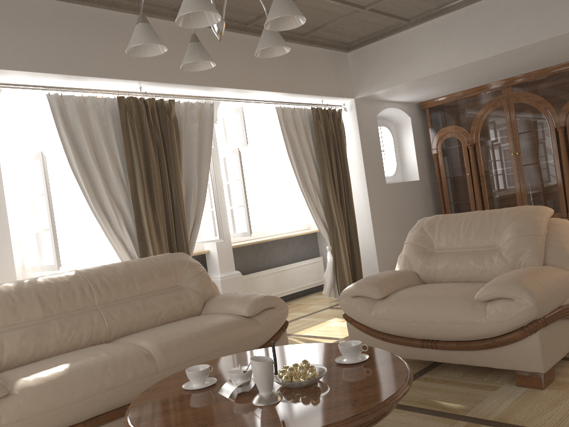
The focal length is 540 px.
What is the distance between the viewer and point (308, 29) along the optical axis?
217 inches

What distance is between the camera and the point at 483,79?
6396 millimetres

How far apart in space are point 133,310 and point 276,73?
3.07 metres

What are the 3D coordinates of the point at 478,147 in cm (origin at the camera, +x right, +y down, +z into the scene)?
(249, -84, 690)

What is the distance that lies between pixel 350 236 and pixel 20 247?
3479 mm

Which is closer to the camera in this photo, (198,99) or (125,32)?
(125,32)

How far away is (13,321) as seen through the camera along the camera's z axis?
2.98 metres

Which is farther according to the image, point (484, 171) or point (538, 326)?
point (484, 171)

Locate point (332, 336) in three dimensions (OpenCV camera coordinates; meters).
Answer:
(0.40, 1.02, 4.47)

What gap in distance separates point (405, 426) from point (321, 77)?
4307 mm

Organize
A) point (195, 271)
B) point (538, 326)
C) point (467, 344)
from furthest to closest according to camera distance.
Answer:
point (195, 271) > point (467, 344) > point (538, 326)

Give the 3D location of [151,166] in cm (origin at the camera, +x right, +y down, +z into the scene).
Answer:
(-110, -39, 446)

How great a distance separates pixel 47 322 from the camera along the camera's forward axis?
10.1ft

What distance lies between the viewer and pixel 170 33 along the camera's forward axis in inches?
182

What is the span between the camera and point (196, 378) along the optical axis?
2.27 m

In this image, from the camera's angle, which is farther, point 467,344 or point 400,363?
point 467,344

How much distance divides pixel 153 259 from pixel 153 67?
1692mm

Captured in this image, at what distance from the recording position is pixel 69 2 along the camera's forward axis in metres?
4.00

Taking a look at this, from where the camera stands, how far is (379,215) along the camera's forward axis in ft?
21.5

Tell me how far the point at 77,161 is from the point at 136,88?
2.93ft

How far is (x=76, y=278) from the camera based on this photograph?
336 cm

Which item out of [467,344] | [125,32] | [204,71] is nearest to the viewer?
[467,344]

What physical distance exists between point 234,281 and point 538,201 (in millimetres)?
3785
